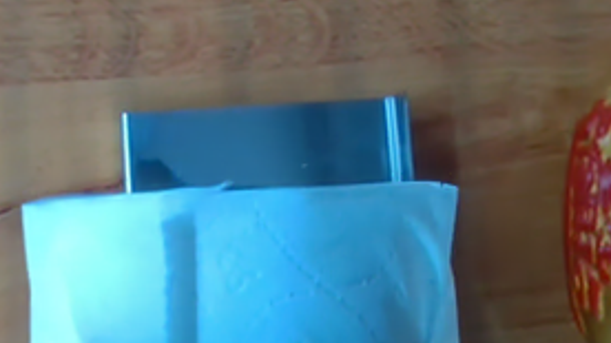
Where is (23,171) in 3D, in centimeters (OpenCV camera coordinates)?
(-10.0, 0.0, 35.1)

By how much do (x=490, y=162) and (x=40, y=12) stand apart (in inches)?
6.67

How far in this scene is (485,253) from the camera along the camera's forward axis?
0.359 meters

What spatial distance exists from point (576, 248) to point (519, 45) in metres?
0.088

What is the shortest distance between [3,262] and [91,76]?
0.072 metres

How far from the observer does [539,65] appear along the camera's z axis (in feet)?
1.182

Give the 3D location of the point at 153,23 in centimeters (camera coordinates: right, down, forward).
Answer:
(-5.5, -5.3, 35.5)

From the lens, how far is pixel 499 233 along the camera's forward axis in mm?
359

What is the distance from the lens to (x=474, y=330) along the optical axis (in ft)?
1.174

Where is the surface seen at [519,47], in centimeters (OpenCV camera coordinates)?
(7.7, -4.5, 36.0)

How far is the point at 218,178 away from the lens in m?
0.348

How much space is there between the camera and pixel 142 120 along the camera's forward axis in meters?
0.349

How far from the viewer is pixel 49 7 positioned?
1.157 feet

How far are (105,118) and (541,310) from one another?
0.168 metres

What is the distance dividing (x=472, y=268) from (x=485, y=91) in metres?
0.063

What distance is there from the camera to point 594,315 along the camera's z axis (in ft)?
0.974

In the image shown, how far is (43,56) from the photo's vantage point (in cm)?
35.2

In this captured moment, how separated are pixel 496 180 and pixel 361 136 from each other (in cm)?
5.1
